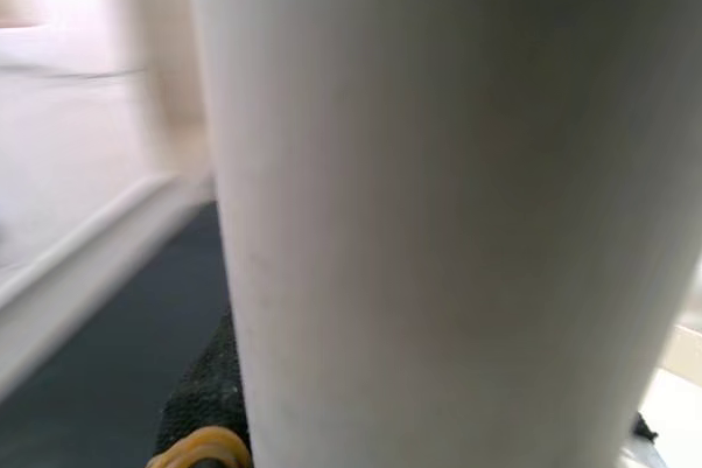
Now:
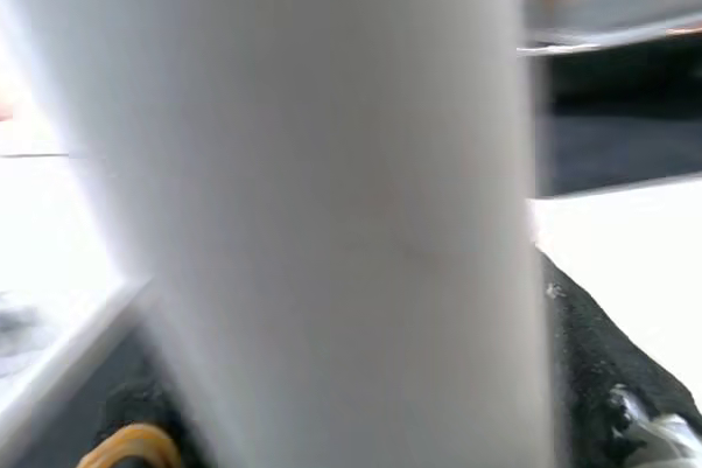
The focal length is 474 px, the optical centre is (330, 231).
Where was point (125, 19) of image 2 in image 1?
out of view
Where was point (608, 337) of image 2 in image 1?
on the gripper
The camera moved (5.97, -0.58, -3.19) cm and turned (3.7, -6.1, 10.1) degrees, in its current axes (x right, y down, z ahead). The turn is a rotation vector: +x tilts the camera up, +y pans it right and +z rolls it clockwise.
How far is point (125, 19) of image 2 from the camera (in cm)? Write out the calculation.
Same point in image 1: out of view, so can't triangulate
Depth by eye ≈ 5.1 cm
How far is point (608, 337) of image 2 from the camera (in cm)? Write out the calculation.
Same point in image 1: it moves with the camera, so can't triangulate
Depth by eye ≈ 6.8 cm
